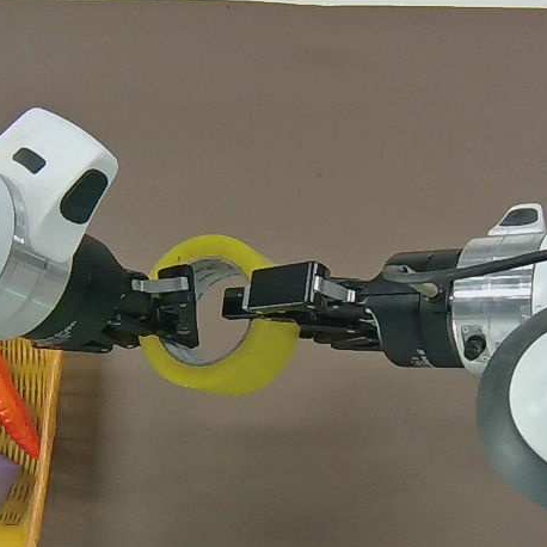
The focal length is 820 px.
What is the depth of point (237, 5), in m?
0.88
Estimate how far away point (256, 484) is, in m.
0.84
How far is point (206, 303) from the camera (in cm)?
85.7
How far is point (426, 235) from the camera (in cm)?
86.7
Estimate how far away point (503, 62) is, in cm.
88.2
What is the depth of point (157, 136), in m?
0.88
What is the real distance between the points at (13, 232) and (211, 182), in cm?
48.2
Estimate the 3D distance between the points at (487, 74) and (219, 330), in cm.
40.0
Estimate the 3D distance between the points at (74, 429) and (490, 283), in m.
0.53
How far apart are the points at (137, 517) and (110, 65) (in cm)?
48.4
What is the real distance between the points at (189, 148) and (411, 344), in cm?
48.0
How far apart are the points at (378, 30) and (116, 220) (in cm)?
34.8
